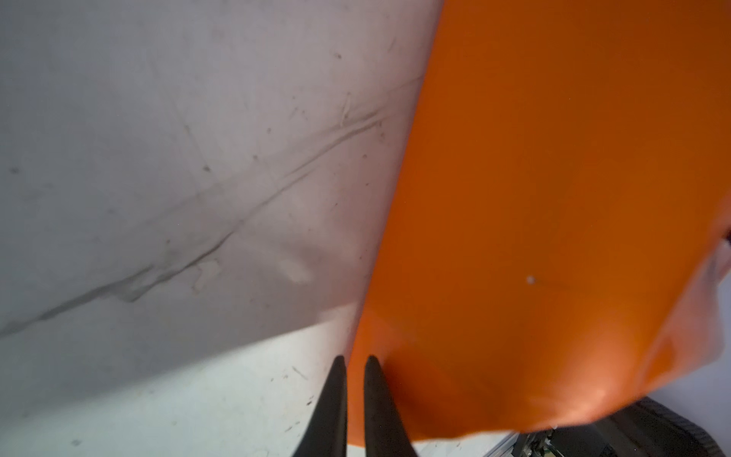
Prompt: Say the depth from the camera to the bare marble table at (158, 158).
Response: Approx. 6 centimetres.

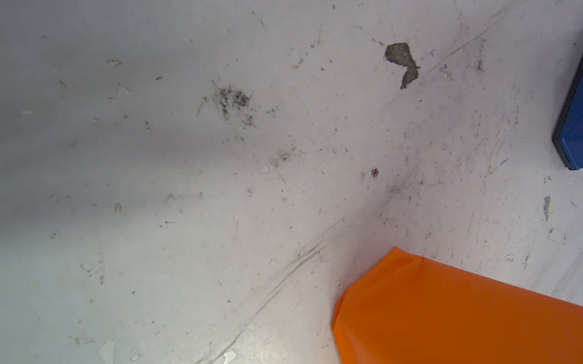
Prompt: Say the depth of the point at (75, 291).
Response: Approx. 14 centimetres.

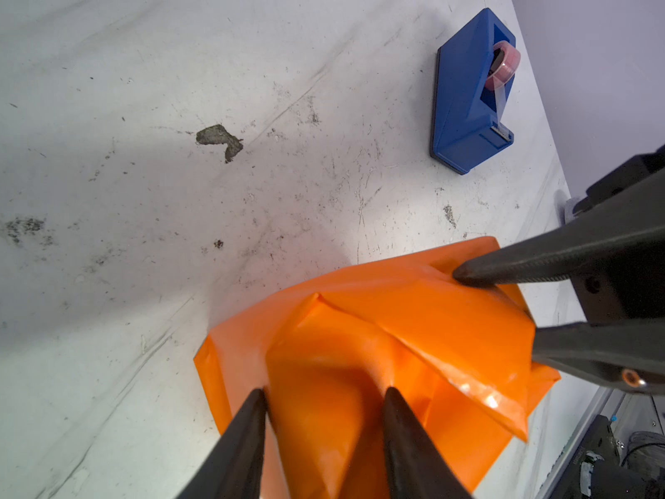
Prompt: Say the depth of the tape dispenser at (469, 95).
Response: Approx. 30 centimetres.

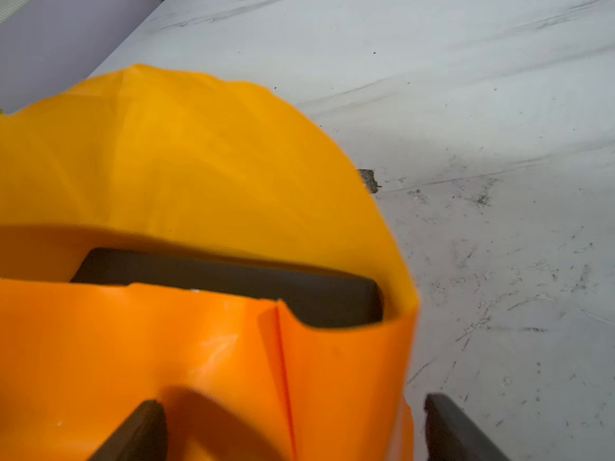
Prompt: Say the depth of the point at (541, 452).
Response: Approx. 19 centimetres.

